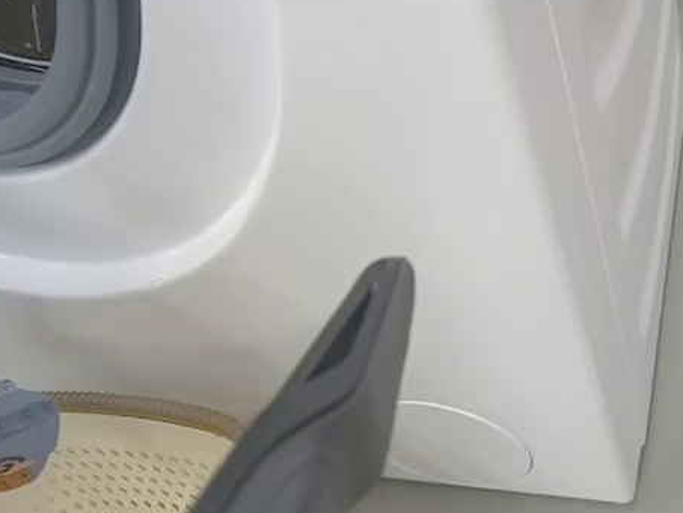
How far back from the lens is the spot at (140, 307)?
That's 17.5 inches.
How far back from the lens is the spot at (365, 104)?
That's 10.5 inches.
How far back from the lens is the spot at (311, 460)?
That's 2.8 inches.
